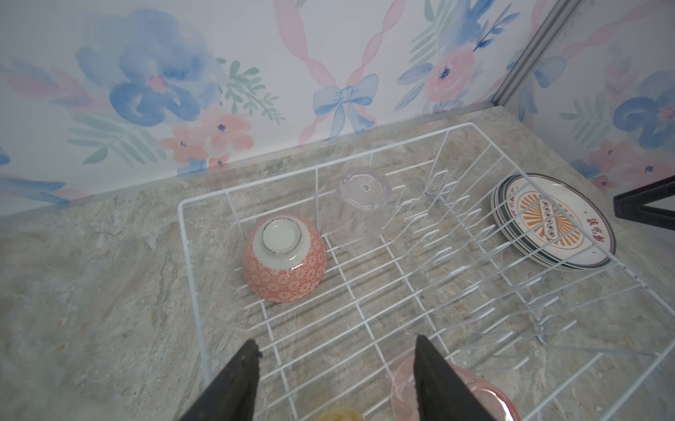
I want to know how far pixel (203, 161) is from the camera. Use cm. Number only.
43.1

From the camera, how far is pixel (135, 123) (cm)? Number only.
33.9

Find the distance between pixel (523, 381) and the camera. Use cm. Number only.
30.9

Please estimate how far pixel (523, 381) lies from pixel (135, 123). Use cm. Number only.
62.8

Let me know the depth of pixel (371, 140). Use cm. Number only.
52.2

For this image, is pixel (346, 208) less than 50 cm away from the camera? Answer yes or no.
yes

